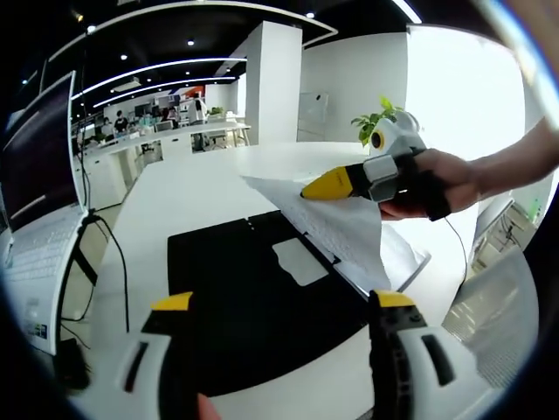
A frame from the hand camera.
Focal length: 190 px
[request] Order point (x=417, y=298) and point (x=297, y=88) by distance to the camera: which is closest?
1: point (x=297, y=88)
2: point (x=417, y=298)
[reply] 2: point (x=417, y=298)
[request] Could you estimate how far point (x=135, y=281) is from the camera?
1: 39.9 cm
2: 23.2 cm
3: 117.7 cm
4: 68.5 cm
[reply] 2: 23.2 cm
[request] How far from point (x=135, y=281) is point (x=401, y=236)?
1: 171.4 cm
2: 54.5 cm
3: 96.6 cm
[reply] 2: 54.5 cm
[request] From the camera, how far is point (x=190, y=109)?
1: 732.2 cm
2: 177.5 cm
3: 360.5 cm
4: 87.4 cm
[reply] 3: 360.5 cm
[request] How far off is point (x=307, y=286) from whoever took this picture?
1: 37.3 cm
2: 26.3 cm
3: 52.9 cm
[reply] 2: 26.3 cm
[request] What's the range from the camera to point (x=401, y=236)?
1: 71.6 cm
2: 146.6 cm
3: 35.0 cm
4: 300.2 cm
[reply] 3: 35.0 cm
[request] So how far away from us is point (x=239, y=140) in this picture?
1: 204.0 cm
2: 343.4 cm
[reply] 2: 343.4 cm
